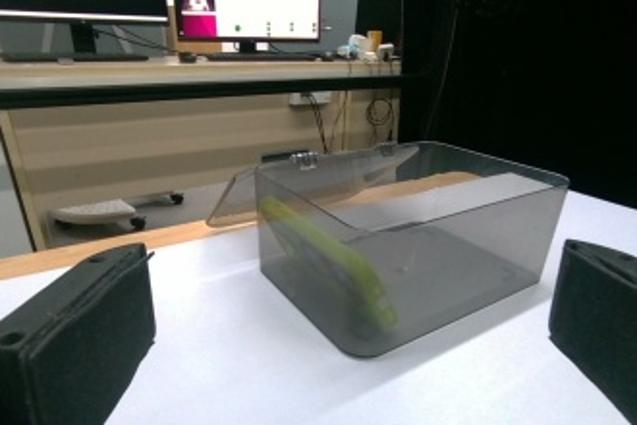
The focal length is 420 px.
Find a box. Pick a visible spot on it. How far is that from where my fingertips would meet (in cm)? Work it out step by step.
Where the fingertips would meet: at (343, 259), depth ≈ 11.4 cm
Box: at (415, 246), depth ≈ 26.8 cm
Ahead = object depth - fingertip depth = 26.8 - 11.4 = 15.4 cm
Right of the fingertips ≈ 5.9 cm
Down from the fingertips ≈ 0.2 cm
Straight-line distance = √(ahead² + right² + down²) = √(15.4² + 5.9² + 0.2²) = 16.5 cm
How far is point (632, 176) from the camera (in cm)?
121.7
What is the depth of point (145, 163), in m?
1.424
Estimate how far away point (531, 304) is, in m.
0.357
